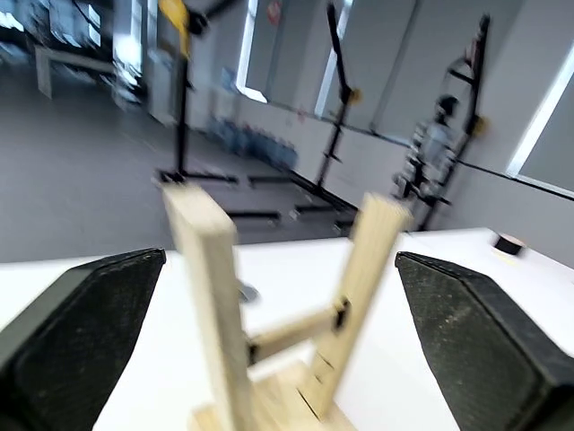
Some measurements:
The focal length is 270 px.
Of the two, pixel 148,297 and pixel 100,340, which is closest to the camera? Answer: pixel 100,340
Pixel 114,284: more than 100 millimetres from the lens or not? Yes or no? Answer: no
Give me the range from the camera to pixel 441,371. Use mm. Answer: 72 millimetres
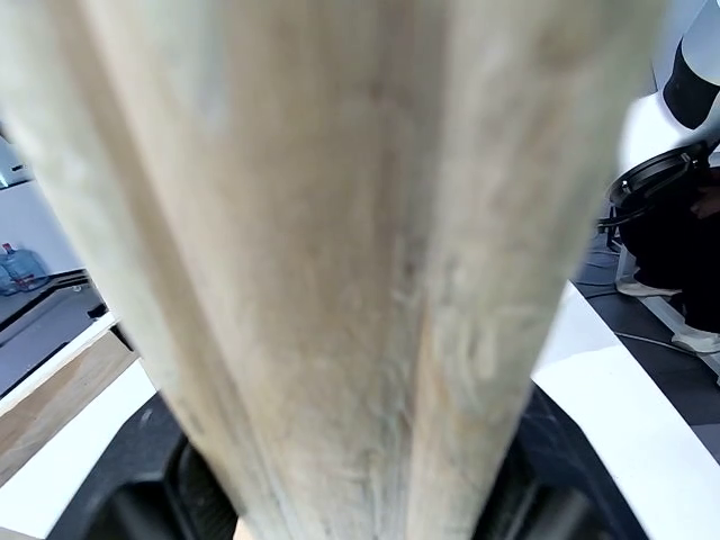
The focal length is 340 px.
Of the two, pixel 244,41 and pixel 120,386, which is closest to the camera? Answer: pixel 244,41
Pixel 191,360: more than 130 millimetres from the lens or not? Yes or no? Answer: no
Give me the range from the camera to pixel 108,374. Use mm. Answer: 377 millimetres
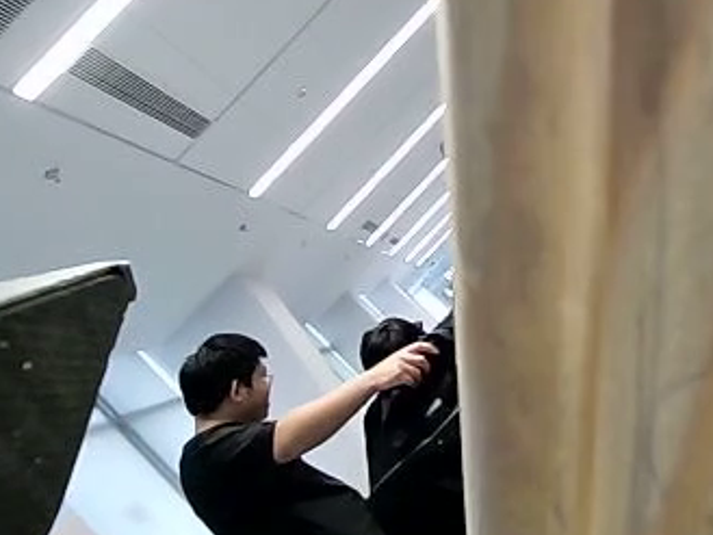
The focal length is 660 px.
Pixel 89,278: more than 60 millimetres from the lens or not? Yes or no? Answer: yes
Give me the range from the camera to pixel 48,308. Use mm. Answer: 77 millimetres
